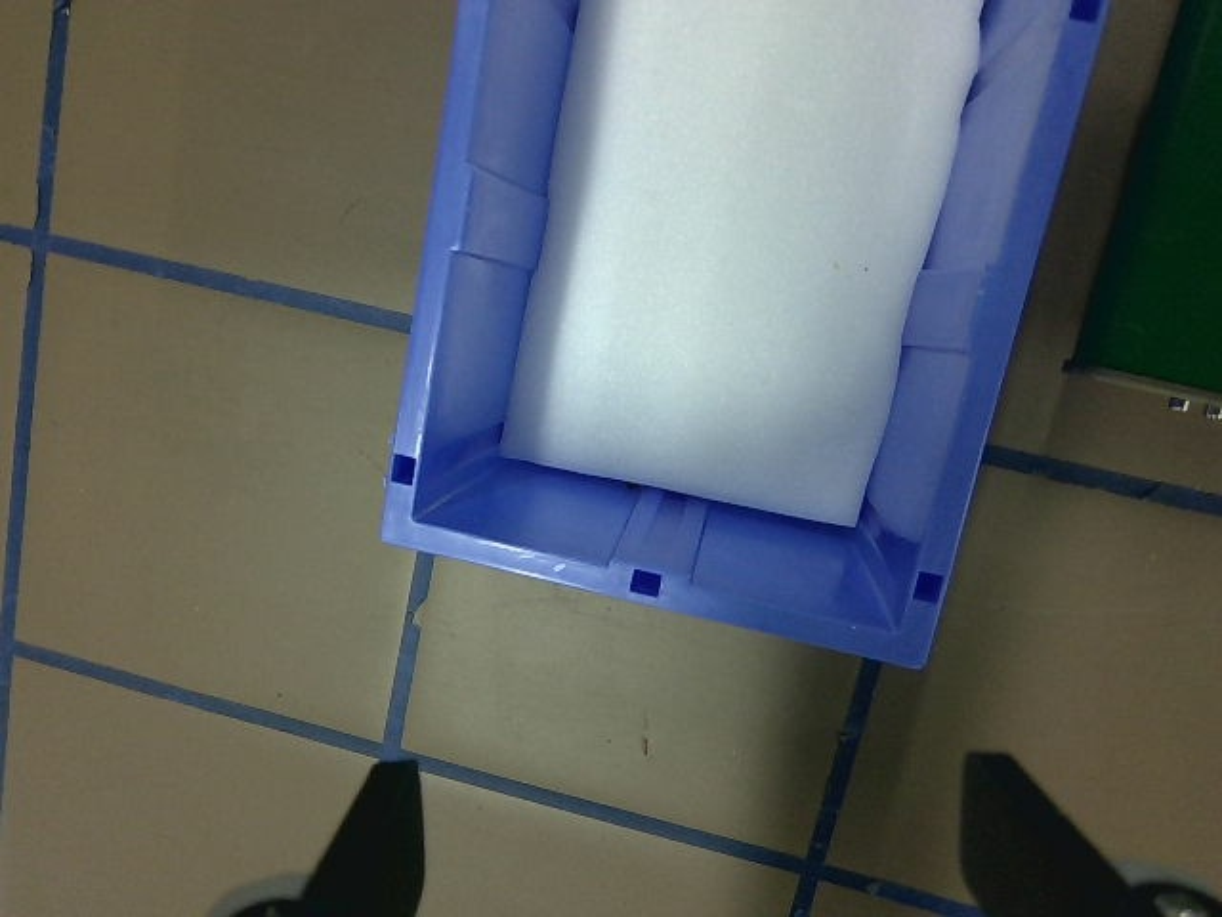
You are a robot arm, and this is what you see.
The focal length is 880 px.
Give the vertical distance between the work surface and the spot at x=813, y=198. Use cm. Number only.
2.8
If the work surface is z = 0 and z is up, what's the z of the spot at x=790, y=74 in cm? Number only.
2.8
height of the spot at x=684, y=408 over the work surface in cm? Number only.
3.0
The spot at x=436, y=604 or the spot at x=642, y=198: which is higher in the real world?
spot at x=642, y=198
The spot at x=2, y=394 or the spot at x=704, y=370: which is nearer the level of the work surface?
spot at x=2, y=394
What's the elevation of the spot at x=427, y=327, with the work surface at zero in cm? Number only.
13.5
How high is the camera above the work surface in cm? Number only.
43.9
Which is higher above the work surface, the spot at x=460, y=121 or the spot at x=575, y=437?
spot at x=460, y=121
